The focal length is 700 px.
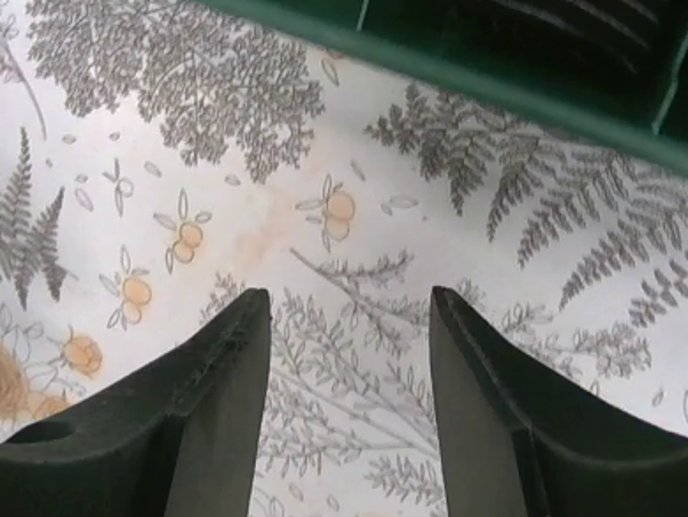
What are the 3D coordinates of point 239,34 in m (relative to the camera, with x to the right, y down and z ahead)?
(-0.035, -0.075, 0.227)

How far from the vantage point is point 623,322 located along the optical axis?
0.698 ft

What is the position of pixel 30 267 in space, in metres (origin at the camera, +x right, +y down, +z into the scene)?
(-0.130, 0.003, 0.289)

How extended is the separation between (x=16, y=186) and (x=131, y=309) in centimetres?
6.9

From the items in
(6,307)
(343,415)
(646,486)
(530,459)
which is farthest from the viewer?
(6,307)

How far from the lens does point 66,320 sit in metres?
0.29

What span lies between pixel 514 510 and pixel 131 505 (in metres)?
0.04

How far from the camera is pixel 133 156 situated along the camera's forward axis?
256mm

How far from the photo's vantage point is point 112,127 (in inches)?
10.04

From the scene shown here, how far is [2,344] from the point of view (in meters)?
0.31

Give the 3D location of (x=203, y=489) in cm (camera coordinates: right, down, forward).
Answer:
(-1.7, 2.9, 8.8)

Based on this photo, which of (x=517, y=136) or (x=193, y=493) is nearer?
(x=193, y=493)

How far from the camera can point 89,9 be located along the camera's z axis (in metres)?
0.24

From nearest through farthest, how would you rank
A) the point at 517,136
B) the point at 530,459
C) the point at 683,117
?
the point at 530,459
the point at 683,117
the point at 517,136

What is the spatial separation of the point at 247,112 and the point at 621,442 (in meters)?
0.19

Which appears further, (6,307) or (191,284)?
(6,307)

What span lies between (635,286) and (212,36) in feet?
0.52

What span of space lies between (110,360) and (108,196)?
2.77 inches

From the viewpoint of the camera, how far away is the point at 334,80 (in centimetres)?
22.1

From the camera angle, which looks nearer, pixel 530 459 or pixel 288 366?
pixel 530 459

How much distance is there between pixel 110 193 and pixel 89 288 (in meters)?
0.04

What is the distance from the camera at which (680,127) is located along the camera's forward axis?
0.12 metres

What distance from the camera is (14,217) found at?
0.932 feet
